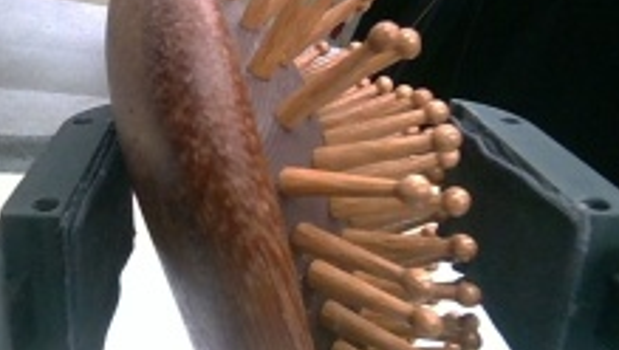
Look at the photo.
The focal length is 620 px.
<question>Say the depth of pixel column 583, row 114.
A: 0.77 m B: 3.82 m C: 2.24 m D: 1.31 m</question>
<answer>D</answer>
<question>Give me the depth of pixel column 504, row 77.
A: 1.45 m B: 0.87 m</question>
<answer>A</answer>
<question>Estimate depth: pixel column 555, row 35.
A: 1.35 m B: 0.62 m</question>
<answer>A</answer>
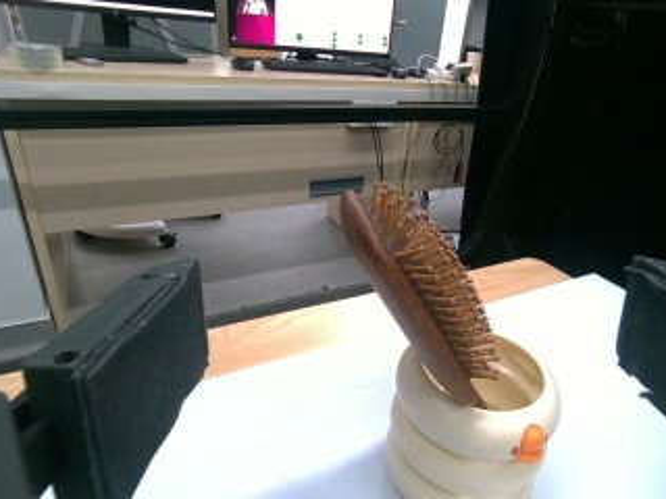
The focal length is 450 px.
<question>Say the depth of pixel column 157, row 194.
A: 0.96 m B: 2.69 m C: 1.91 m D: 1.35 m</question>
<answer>D</answer>
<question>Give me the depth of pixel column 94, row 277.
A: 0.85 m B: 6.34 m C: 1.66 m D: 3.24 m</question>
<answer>C</answer>
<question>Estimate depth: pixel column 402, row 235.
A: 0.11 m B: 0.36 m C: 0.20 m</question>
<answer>C</answer>
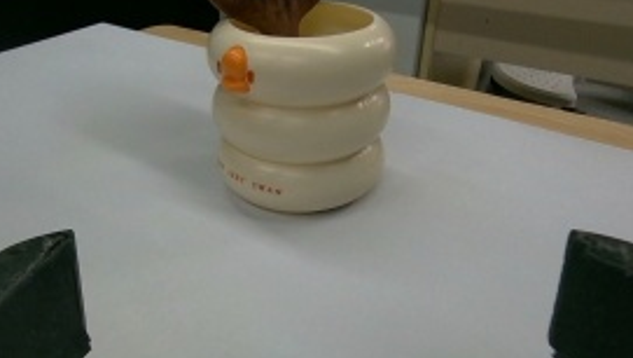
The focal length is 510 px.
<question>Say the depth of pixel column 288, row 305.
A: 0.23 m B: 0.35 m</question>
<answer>A</answer>
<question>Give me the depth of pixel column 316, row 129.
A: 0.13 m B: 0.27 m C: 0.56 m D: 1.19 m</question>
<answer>B</answer>
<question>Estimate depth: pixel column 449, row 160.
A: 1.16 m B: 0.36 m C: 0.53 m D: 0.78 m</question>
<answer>B</answer>
